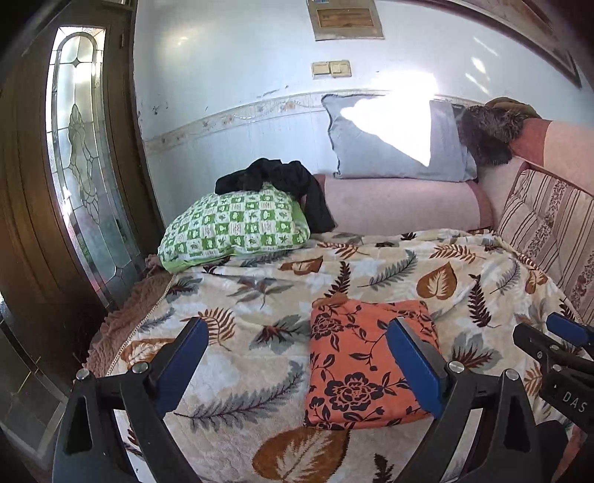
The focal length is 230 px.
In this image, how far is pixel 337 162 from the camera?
0.968 metres

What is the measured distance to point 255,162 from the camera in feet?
2.652

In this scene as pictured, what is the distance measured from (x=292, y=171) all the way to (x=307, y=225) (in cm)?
21.8

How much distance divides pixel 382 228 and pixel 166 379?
0.793 metres

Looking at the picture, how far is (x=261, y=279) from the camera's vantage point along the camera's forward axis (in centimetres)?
64.5

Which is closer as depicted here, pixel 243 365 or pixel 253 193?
pixel 243 365

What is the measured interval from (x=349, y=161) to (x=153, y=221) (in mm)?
1071

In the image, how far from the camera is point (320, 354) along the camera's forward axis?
0.341 metres

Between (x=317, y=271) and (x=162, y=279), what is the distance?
522mm

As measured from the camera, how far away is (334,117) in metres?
0.790

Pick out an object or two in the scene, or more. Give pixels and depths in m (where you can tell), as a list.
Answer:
- black garment (278, 182): 0.802 m
- leaf-patterned blanket (238, 297): 0.582 m
- pink bolster (401, 204): 0.739 m
- glazed wooden door (82, 156)
- grey pillow (394, 141): 0.761 m
- green checked pillow (234, 227): 0.676 m

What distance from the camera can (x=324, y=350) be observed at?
345 millimetres

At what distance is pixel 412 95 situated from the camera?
707mm

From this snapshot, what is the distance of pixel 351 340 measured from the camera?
35.9cm

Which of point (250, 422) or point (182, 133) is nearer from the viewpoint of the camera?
point (250, 422)

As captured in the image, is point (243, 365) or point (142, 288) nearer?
point (243, 365)

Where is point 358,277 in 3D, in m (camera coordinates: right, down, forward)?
(0.172, 0.060, 0.606)

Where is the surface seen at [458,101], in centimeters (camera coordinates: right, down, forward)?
(77.6, -73.6, 68.5)
